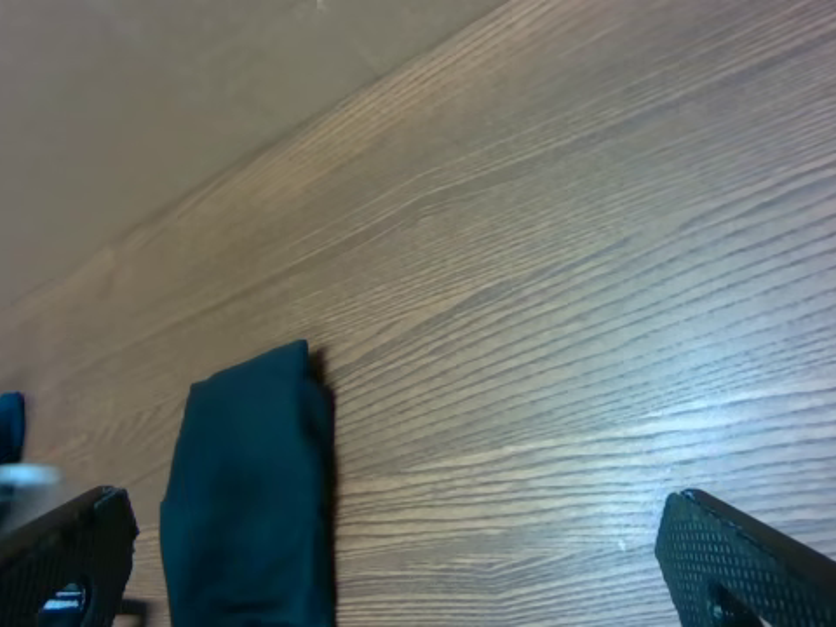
The end effector reaches the dark garment at pixel (248, 556) with its fingertips after moving 12.0 centimeters left, 29.5 centimeters down and 25.6 centimeters forward.
